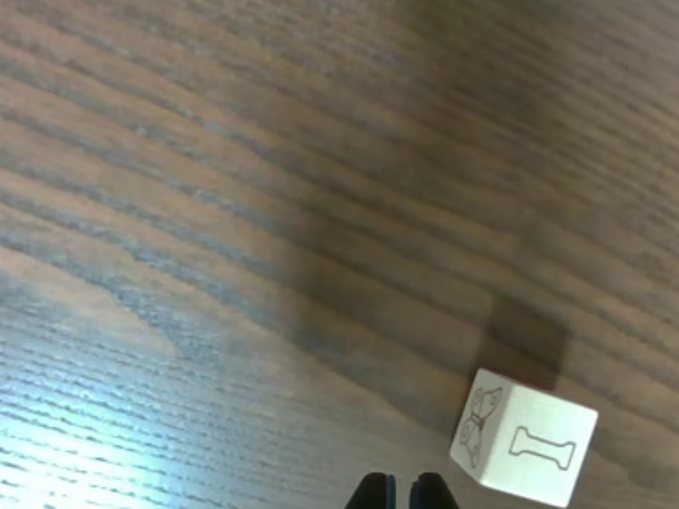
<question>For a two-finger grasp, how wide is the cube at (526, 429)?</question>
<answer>around 1.5 inches</answer>
